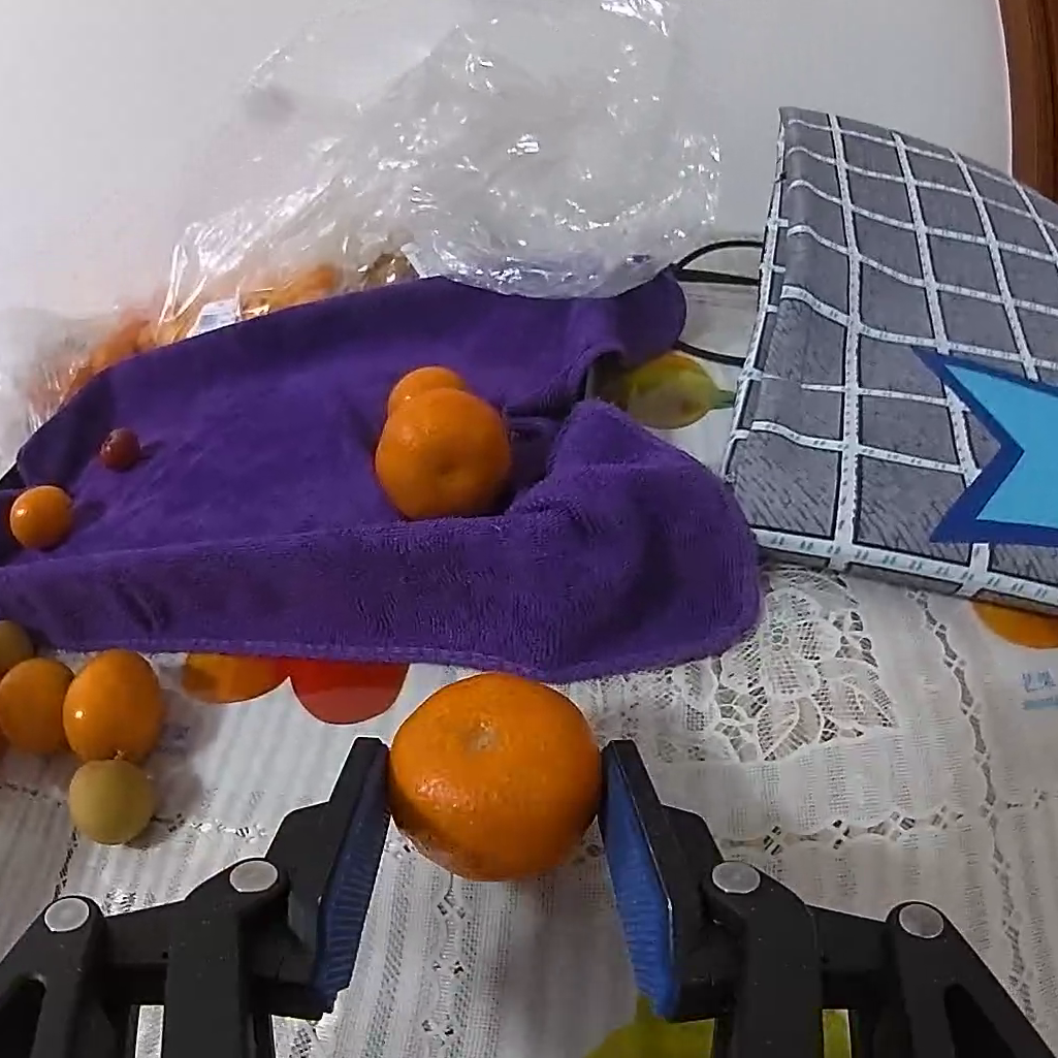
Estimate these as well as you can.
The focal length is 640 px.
what is distance of the larger orange at (495, 765) to the camera
Measure in centimeters.
Answer: 10.5 cm.
How wide is the larger orange at (495, 765), for grasping purposes? Measure in centimeters.
Answer: 3.8 cm.
At what distance from the camera does the towel at (307, 550) appear? Measure in centimeters.
Answer: 16.2 cm.
